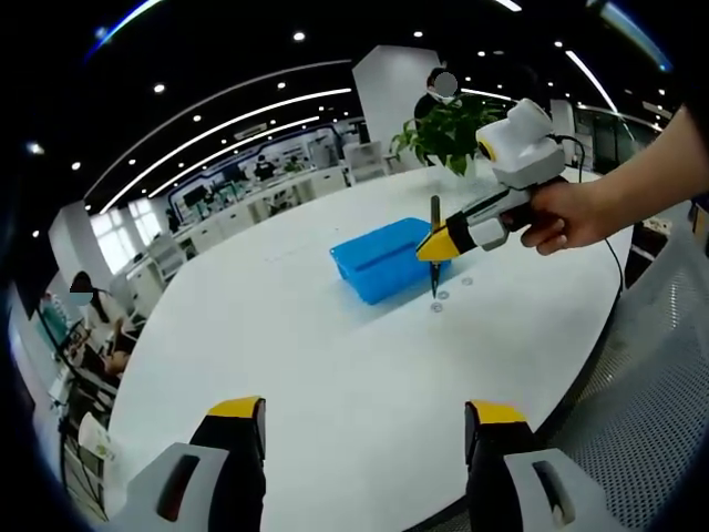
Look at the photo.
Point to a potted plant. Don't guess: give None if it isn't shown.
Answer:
(449, 126)
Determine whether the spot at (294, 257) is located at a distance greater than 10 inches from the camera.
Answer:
Yes
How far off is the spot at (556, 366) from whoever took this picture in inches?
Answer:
6.7 inches
